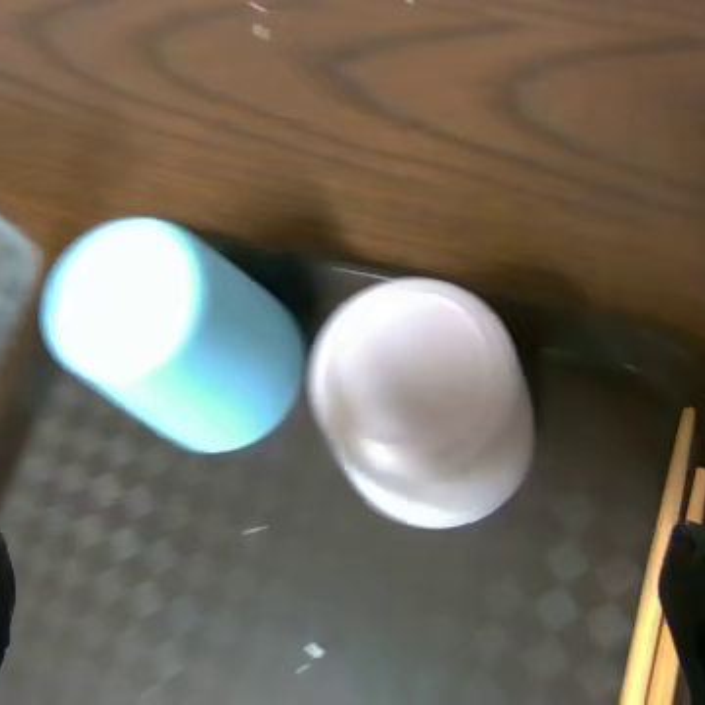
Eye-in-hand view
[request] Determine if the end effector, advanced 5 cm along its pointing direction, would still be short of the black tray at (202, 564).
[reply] Yes
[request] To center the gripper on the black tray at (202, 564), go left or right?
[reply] Left
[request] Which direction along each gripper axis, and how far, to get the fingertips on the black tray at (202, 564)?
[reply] 5.5 cm to the left; 11.1 cm down; 12.2 cm forward
